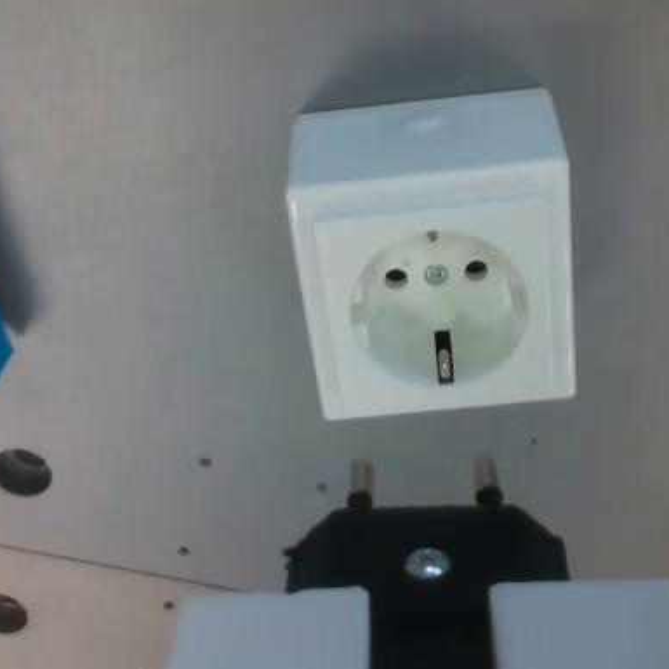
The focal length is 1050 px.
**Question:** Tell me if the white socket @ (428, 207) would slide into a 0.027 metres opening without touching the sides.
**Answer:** No.

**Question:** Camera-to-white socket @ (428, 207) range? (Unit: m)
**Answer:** Around 0.221 metres.

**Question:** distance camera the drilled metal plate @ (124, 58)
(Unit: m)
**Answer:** Around 0.254 metres.

